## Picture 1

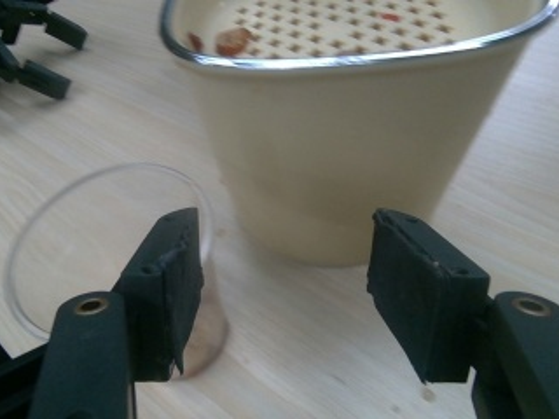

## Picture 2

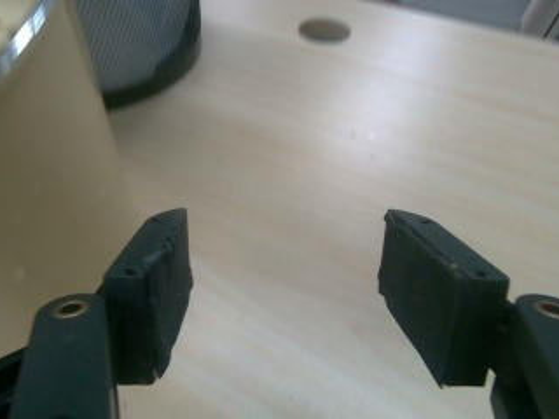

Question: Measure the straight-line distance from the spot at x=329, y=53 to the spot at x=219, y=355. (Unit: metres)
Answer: 0.272 m

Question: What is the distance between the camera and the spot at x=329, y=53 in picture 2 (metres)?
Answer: 0.339 m

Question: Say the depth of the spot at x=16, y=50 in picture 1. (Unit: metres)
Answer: 0.414 m

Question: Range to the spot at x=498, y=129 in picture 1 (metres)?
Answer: 0.279 m

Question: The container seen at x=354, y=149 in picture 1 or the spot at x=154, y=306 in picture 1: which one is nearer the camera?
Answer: the spot at x=154, y=306 in picture 1

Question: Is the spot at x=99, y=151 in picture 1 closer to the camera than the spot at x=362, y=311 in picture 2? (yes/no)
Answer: no

